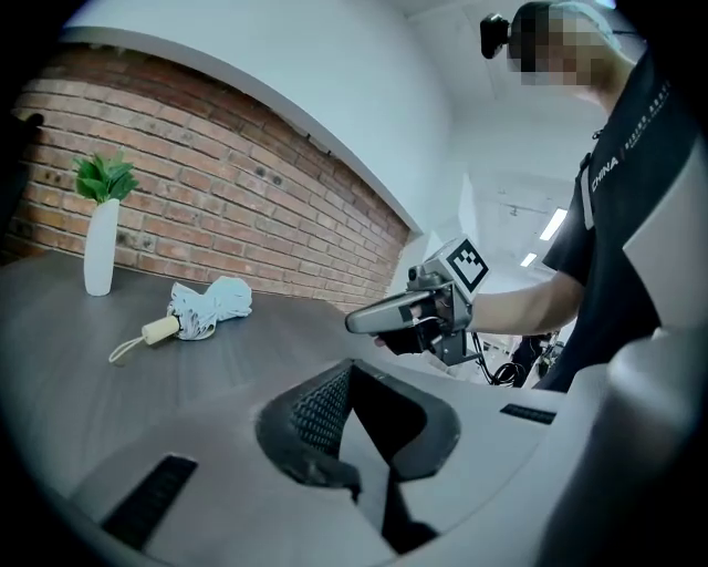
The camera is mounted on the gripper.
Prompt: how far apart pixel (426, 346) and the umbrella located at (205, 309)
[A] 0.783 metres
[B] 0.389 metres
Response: B

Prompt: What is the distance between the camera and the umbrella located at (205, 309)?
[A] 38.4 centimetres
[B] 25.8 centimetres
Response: B

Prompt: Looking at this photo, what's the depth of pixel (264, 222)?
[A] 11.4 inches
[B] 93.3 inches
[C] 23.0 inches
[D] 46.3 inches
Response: C

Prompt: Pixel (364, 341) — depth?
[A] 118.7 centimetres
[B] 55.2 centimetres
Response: B

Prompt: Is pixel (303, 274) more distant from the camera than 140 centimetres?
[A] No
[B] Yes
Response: A

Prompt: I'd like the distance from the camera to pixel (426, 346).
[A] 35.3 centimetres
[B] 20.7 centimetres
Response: B

